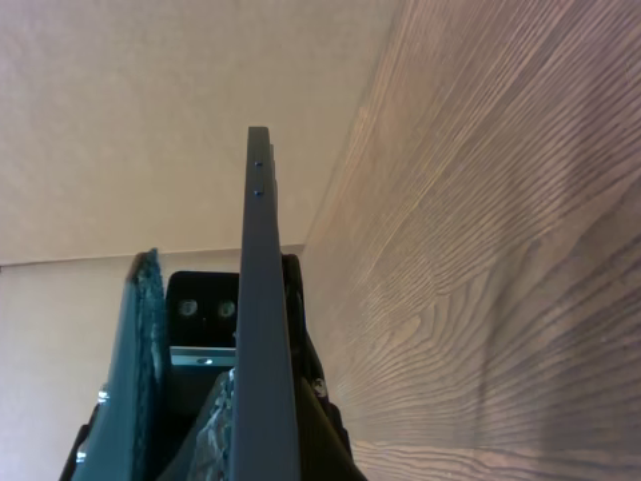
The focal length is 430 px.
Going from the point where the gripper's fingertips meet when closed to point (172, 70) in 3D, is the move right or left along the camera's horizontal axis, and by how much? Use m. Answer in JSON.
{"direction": "left", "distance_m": 0.140}

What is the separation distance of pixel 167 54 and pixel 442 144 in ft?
0.886

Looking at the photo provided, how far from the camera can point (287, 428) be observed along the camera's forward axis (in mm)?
61

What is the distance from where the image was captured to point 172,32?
0.384 meters

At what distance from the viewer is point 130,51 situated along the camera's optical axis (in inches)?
15.44

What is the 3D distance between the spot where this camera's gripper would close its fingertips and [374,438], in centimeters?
57.5

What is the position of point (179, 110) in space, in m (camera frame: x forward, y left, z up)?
(0.483, 0.162, 0.149)

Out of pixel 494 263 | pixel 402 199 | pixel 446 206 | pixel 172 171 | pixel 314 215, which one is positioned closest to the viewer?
pixel 494 263

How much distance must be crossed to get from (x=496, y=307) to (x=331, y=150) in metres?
0.350

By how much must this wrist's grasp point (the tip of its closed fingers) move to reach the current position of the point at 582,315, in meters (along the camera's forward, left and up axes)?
(0.157, -0.153, -0.007)

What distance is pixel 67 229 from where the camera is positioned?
715 millimetres

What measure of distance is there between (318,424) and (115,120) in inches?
19.69

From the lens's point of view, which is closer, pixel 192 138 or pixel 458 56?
pixel 458 56

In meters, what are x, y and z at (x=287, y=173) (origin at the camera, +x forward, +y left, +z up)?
(0.642, 0.050, 0.100)

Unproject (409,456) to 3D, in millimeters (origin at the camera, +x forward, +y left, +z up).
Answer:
(502, -99, -245)

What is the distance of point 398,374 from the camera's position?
1.651ft

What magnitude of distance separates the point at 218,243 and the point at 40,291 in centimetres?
39.2

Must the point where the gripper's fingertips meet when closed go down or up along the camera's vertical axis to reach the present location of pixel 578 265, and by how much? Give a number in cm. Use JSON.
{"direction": "up", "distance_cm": 2.1}

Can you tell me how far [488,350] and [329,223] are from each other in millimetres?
383

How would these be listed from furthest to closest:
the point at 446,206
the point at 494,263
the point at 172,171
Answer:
the point at 172,171 → the point at 446,206 → the point at 494,263

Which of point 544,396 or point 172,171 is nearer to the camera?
point 544,396

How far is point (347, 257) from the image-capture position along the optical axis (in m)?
0.621

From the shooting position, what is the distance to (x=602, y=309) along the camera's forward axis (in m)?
0.240

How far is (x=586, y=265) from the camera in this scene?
24.6 cm

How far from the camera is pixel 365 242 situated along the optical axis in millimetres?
545

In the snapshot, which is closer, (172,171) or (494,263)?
(494,263)

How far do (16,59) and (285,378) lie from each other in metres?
0.459
